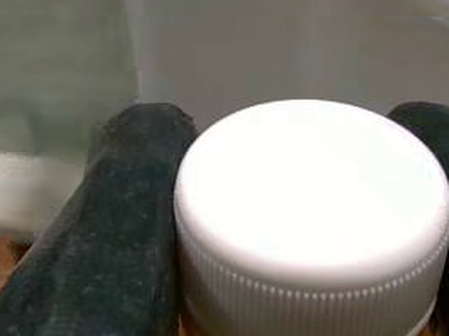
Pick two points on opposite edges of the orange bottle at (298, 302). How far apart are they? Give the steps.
True size: about 2.4 cm
Endpoints: (184, 302), (434, 302)
Size in the image = 434 - 184 = 250 px
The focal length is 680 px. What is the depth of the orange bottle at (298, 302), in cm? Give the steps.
Depth = focal length * true size / size in the image = 680 * 2.4 / 250 = 6.5 cm
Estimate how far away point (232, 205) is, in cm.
6.6
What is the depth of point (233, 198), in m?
0.067
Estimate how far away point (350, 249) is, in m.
0.061
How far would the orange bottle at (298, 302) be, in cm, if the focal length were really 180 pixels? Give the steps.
Depth = focal length * true size / size in the image = 180 * 2.4 / 250 = 1.7 cm
